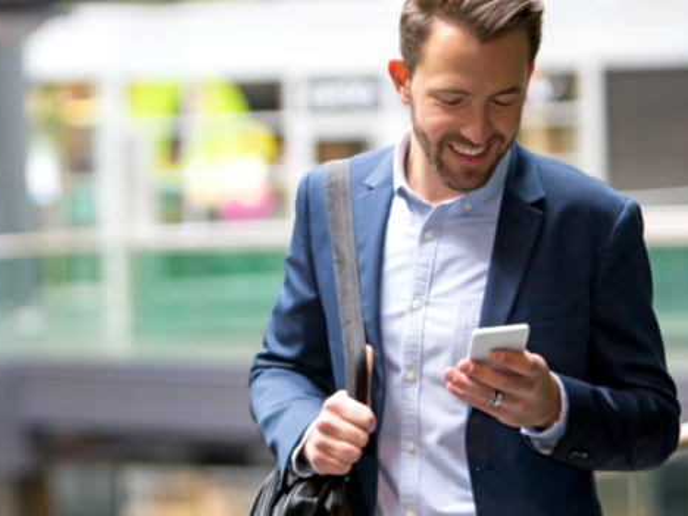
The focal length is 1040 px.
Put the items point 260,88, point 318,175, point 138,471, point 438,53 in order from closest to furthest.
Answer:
point 438,53, point 318,175, point 138,471, point 260,88

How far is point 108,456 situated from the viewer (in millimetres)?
12528

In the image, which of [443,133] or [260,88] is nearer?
[443,133]

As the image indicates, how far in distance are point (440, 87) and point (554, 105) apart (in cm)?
1399

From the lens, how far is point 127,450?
41.5ft

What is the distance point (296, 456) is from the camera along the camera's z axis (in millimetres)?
1605

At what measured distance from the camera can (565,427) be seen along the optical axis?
1.49m

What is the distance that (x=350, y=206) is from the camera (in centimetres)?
168

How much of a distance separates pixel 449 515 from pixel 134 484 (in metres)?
11.5

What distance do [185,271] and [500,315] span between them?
302 inches

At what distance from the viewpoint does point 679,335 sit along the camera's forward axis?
23.7ft

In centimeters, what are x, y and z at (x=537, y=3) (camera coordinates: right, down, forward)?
(28, -37, 151)

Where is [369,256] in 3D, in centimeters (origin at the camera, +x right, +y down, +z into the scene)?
(4, 0, 163)

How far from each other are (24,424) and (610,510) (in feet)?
24.4

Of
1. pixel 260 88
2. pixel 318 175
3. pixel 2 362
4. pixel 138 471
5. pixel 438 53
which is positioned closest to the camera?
pixel 438 53

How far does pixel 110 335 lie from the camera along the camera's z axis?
954cm

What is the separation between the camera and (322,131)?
15.2 meters

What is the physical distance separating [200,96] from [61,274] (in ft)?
18.3

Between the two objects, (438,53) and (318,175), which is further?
(318,175)

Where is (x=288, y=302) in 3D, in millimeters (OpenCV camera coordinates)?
(-91, 73, 1716)

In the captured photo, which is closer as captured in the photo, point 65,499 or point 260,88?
point 65,499

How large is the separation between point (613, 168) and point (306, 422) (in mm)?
16353

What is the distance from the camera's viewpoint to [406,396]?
1.60 metres
